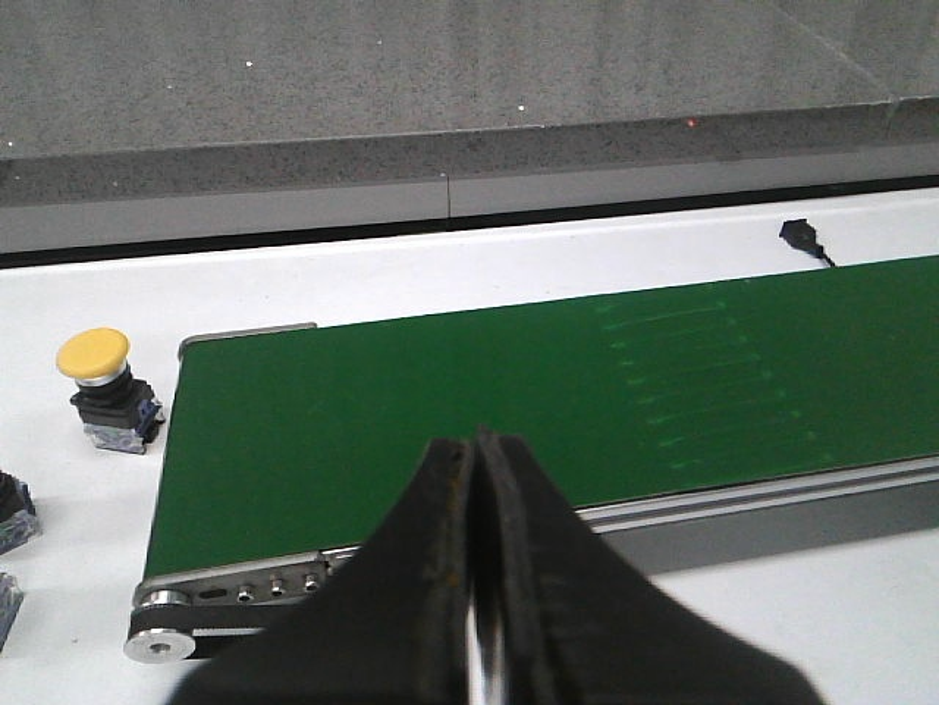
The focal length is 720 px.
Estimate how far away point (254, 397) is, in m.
0.392
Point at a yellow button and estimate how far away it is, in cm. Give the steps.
Pixel: (96, 353)
Endpoints: (57, 353), (126, 353)
Size in pixels = 126 - 57 = 69 px
Physical size ≈ 3.7 cm
Distance from the camera = focal length × physical size / size in pixels = 720 × 3.7 / 69 = 38.6 cm
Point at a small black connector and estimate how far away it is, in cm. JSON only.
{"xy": [797, 234], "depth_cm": 60.3}
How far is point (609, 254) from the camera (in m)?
0.602
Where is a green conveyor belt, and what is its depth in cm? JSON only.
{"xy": [741, 381], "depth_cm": 39.9}
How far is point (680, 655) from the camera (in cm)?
6.2
